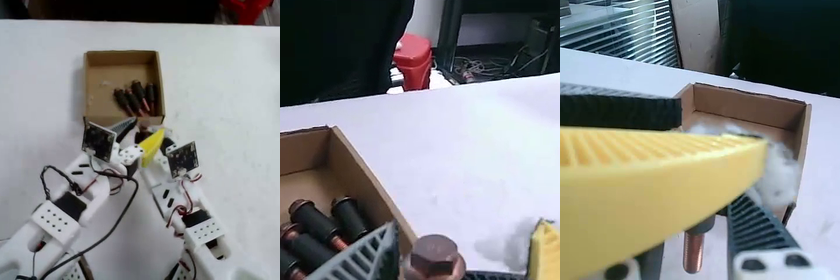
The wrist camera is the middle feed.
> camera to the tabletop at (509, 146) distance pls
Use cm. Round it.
39 cm.
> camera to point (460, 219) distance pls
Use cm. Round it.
30 cm.
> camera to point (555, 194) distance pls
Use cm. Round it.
33 cm.
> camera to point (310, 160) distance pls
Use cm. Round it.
35 cm.
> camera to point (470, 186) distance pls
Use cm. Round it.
34 cm.
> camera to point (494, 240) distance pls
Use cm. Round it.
29 cm.
